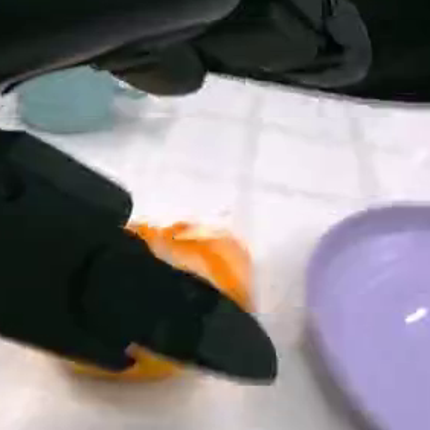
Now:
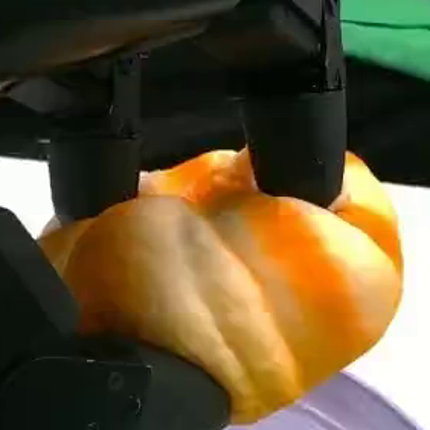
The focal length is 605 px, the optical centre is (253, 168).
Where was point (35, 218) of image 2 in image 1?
[288, 134]
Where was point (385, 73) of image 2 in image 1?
out of view
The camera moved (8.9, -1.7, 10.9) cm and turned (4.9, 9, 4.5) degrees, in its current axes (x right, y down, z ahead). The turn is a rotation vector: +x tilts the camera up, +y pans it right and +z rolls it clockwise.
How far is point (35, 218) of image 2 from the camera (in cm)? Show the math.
Same point in image 1: (288, 134)
Lens distortion: small
With the camera's turn undone = (288, 134) rotated by (-4.9, -9, -4.5) degrees = (192, 187)
Parallax in x = 192 - 35 = 157 px
Pixels from centre = 192 - 253 = -61 px
Depth = (focal length * move right - pixels from centre * move ahead) / parallax = (605 * 8.9 - (-61) * 10.9) / 157 = (5384.5 - (-664.9)) / 157 = 6049.4 / 157 = 38.5 cm
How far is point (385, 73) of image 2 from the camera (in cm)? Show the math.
Same point in image 1: out of view, so can't triangulate
Depth ~ 73.3 cm
